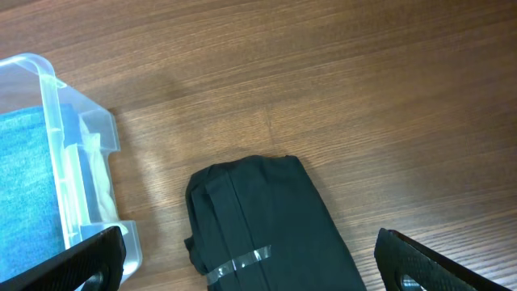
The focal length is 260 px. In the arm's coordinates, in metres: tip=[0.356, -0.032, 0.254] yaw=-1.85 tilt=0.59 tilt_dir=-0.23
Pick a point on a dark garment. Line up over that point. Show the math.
Dark garment: at (255, 205)
Where the gripper would land: (263, 203)
Error right in the image ≈ -0.008 m
Error up in the image ≈ -0.003 m
Image right, in the arm's axes = (cos(yaw), sin(yaw)) = (cos(-1.85), sin(-1.85)) = (-0.276, -0.961)
Image up, in the arm's axes = (-sin(yaw), cos(yaw)) = (0.961, -0.276)
Move = error right * image right + error up * image up = -0.008 * (-0.276, -0.961) + (-0.003) * (0.961, -0.276) = (-0.001, 0.009) m
New position = tip + move = (0.356, -0.032) + (-0.001, 0.009) = (0.355, -0.023) m
Length of the move = sqrt((-0.001)^2 + 0.009^2) = 0.009 m
Lined up before moving (within 0.02 m)? 0.009 < 0.02, so yes
